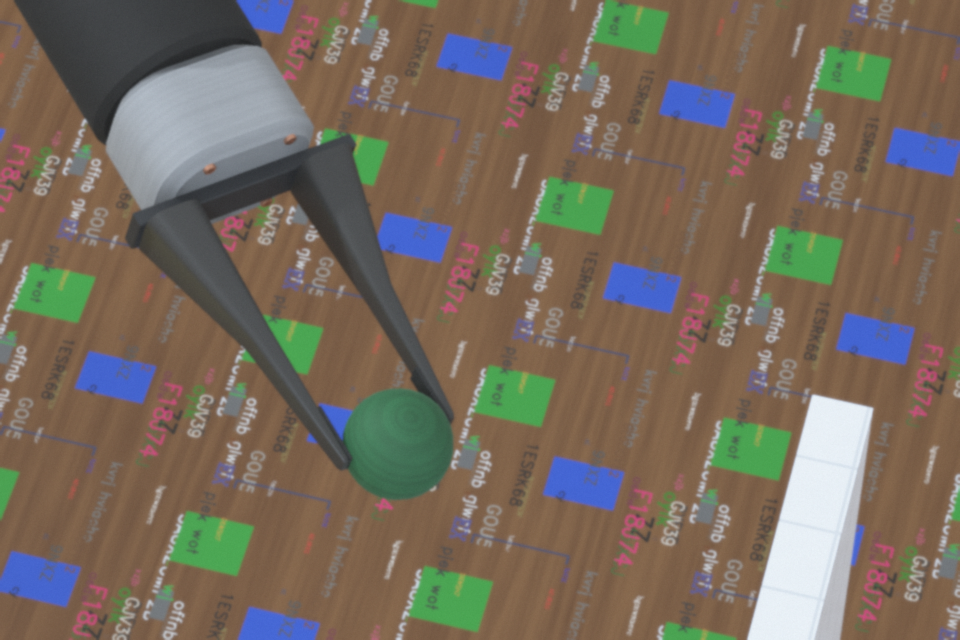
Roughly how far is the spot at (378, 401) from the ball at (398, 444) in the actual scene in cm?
2 centimetres
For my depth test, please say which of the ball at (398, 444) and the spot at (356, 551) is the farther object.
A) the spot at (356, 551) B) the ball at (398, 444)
A) the spot at (356, 551)
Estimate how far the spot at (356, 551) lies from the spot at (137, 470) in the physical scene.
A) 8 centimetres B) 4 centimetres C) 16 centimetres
C) 16 centimetres
